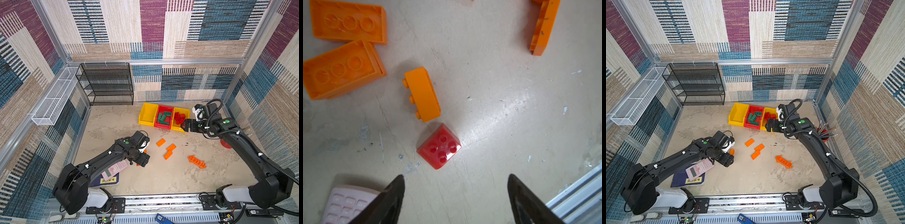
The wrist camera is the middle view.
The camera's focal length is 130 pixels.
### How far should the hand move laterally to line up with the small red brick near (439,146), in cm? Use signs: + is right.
-1.8

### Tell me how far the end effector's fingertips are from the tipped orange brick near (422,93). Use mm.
76

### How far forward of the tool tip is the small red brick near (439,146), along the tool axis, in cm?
5.0

